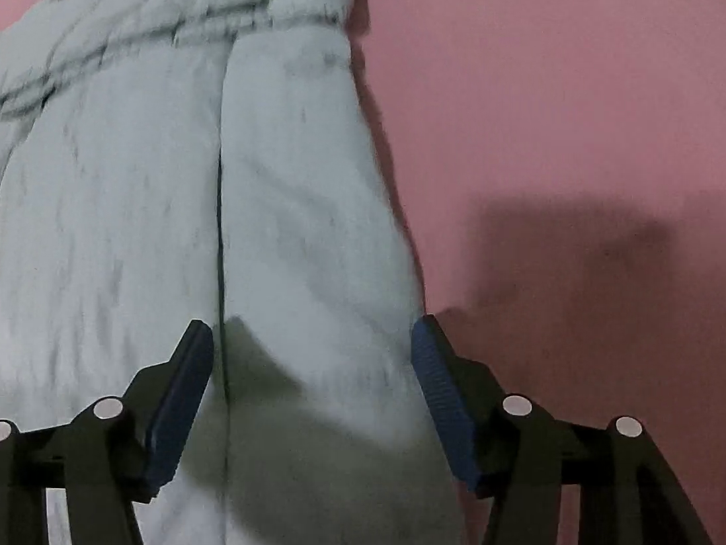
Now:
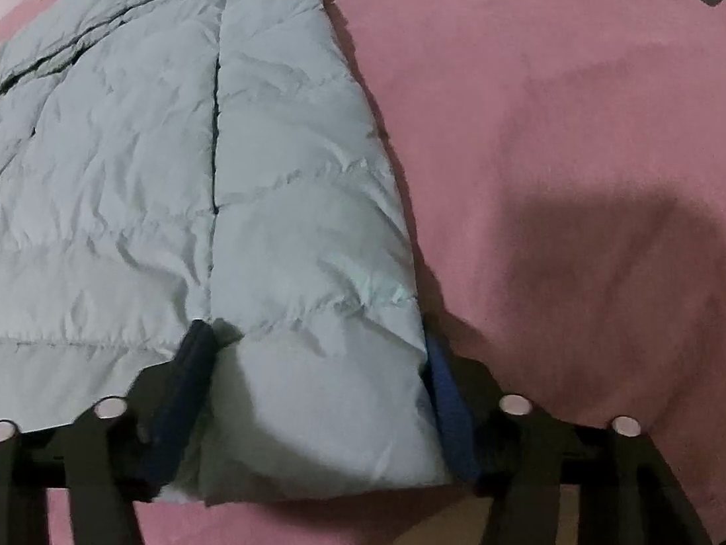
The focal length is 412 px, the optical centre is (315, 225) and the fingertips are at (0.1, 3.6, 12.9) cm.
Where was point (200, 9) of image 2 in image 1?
[196, 67]
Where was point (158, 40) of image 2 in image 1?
[143, 104]
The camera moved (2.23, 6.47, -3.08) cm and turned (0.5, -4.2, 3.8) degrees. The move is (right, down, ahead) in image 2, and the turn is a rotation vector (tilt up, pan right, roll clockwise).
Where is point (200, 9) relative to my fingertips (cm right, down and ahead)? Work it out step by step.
Match in image 1: (196, 67)
Lens distortion: too large to triangulate
Depth ~ 24.1 cm
Right of the camera ~ -7.7 cm
Down from the camera ~ -14.4 cm
Offset = (right, down, depth) - fingertips = (-7.7, -14.4, 24.1) - (0.1, 3.6, 12.9) = (-7.8, -18.0, 11.2) cm
Would the fingertips close on that exact spot? no
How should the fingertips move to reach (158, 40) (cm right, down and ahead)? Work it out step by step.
Match in image 1: (143, 104)
Lens distortion: too large to triangulate
Depth ~ 23.5 cm
Right of the camera ~ -10.2 cm
Down from the camera ~ -12.0 cm
Offset = (right, down, depth) - fingertips = (-10.2, -12.0, 23.5) - (0.1, 3.6, 12.9) = (-10.3, -15.6, 10.6) cm
Would the fingertips close on that exact spot? no
